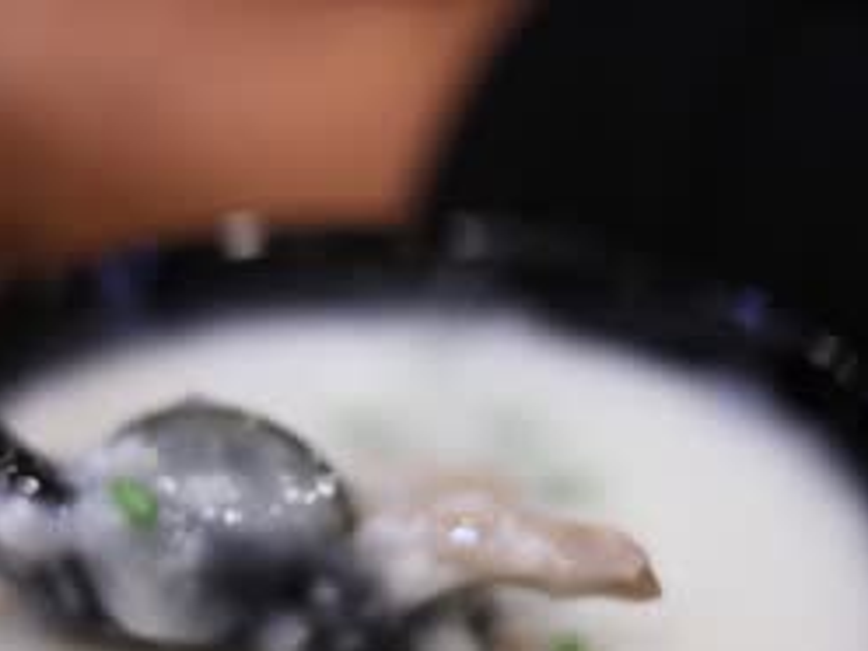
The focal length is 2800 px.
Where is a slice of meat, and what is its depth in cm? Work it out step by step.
Pixel: (498, 544)
Endpoints: (362, 523), (656, 575)
Apparent span = sqrt((656 - 362)**2 + (575 - 523)**2) = 299 px
Physical span ~ 4.0 cm
Depth = focal length * physical span / apparent span = 2800 * 4.0 / 299 = 37.5 cm
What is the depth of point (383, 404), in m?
0.46
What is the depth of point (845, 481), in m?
0.43
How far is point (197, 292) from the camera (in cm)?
46.8
